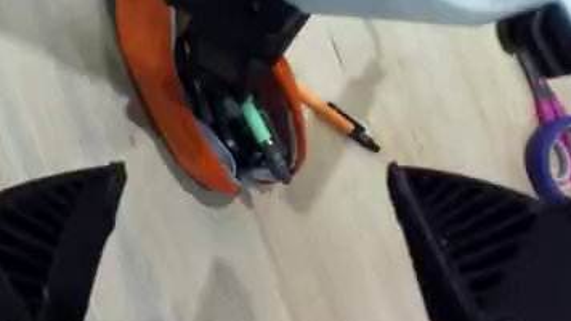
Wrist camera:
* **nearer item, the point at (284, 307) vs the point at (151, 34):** the point at (151, 34)
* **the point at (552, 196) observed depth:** 61 cm
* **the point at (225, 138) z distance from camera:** 46 cm
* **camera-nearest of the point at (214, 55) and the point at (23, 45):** the point at (214, 55)
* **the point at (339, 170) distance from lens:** 54 cm
